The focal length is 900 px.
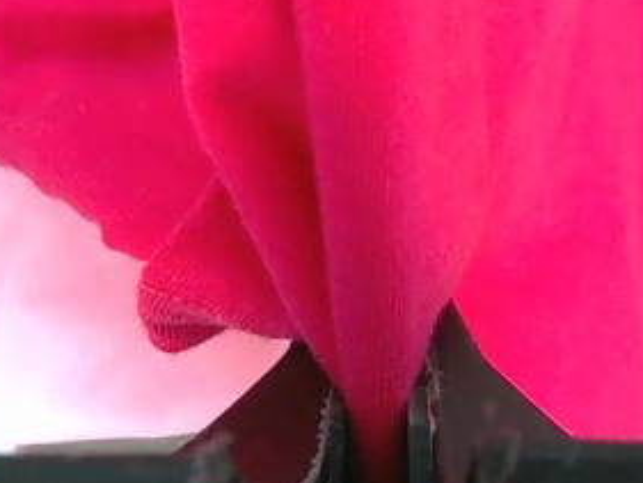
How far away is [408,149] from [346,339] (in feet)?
0.078

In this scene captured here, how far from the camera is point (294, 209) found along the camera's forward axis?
4.42 inches

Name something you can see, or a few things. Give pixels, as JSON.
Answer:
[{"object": "pink t-shirt", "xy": [21, 282]}, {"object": "red t-shirt", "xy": [431, 28]}]

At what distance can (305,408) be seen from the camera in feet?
0.312

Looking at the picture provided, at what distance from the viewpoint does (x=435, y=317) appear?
0.112m

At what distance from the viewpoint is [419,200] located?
0.356 ft

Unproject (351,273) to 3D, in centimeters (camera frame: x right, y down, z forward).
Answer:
(0.4, 0.4, 10.3)

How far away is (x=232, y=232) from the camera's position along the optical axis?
0.132 m

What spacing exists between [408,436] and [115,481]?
58mm

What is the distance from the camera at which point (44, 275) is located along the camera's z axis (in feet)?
1.010

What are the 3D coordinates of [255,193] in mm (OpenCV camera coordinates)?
(-8, -6, 113)

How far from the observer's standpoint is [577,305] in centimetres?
19.4

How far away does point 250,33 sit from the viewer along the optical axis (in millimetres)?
112
